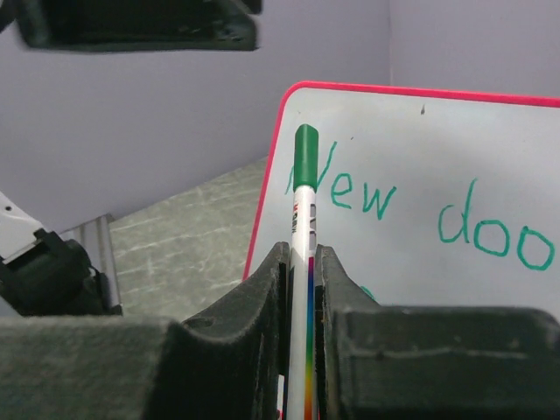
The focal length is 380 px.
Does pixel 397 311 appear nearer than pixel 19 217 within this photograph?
Yes

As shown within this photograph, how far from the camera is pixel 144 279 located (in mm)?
602

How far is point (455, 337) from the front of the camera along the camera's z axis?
33 mm

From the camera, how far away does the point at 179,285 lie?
22.46 inches

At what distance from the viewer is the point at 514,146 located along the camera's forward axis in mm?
225

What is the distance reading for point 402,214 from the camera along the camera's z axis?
0.275 m

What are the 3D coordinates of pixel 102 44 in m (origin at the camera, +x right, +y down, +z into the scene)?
(-0.071, -0.067, 0.161)

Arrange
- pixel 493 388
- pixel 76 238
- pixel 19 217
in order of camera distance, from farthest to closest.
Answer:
pixel 76 238, pixel 19 217, pixel 493 388

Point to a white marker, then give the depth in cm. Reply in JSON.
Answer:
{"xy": [304, 201], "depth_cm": 16.4}

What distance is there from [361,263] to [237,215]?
0.411 metres

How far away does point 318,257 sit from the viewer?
133 mm

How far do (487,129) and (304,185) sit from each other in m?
0.148

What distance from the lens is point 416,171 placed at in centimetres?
26.9

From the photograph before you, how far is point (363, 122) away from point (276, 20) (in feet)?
1.797

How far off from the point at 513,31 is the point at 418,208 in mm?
515

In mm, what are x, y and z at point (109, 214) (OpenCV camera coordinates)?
(-328, 9, 778)

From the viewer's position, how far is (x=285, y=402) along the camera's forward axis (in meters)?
0.107

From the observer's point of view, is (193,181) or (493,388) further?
(193,181)
